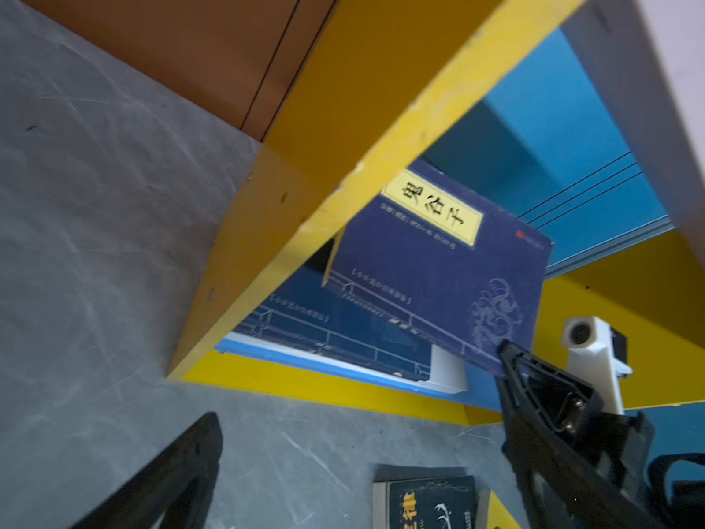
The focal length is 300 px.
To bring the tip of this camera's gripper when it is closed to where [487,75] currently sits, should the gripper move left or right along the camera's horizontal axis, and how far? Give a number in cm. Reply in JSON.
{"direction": "right", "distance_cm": 2.7}

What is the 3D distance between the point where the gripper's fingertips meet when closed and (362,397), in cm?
36.7

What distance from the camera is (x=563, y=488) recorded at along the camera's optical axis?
71mm

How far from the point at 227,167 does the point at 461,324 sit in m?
0.415

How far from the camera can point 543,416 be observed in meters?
0.223

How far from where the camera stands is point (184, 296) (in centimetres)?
36.3

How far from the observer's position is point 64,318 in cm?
29.5

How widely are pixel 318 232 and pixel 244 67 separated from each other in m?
0.458

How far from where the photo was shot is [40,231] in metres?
0.311

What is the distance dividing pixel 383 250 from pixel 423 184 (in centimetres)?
7.1

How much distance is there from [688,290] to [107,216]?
28.08 inches

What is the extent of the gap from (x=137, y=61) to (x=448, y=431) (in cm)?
74.8

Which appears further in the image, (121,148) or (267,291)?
(121,148)

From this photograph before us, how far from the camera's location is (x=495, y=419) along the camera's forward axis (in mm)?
507

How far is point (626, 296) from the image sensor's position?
1.344 feet

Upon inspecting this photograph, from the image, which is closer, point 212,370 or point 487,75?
point 487,75

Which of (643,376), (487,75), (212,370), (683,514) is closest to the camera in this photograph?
(487,75)

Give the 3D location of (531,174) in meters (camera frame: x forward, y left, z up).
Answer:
(0.585, -0.367, 0.171)

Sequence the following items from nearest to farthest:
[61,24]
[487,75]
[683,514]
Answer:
[487,75], [683,514], [61,24]

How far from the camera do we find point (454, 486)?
46.4cm

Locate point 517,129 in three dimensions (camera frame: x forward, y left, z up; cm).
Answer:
(51.0, -29.6, 22.4)

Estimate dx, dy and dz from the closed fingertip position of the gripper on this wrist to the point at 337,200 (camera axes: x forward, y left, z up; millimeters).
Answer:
(4, 9, 69)

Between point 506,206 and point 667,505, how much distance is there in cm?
54.9

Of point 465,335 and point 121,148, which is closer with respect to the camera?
point 465,335

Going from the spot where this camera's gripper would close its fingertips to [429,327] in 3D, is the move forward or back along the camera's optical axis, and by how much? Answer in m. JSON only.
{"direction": "forward", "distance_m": 0.126}

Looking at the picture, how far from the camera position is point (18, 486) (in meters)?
0.242

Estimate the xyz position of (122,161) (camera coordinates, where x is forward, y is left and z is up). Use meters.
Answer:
(0.384, 0.285, 0.120)
